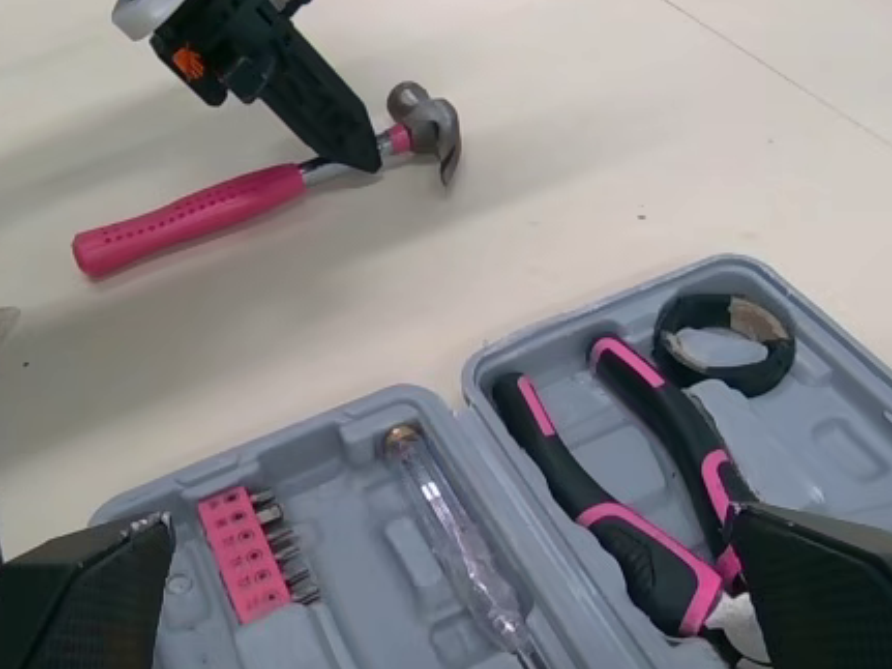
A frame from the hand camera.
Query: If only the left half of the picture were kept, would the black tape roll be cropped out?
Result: yes
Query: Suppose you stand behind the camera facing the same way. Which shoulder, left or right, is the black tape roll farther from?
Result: left
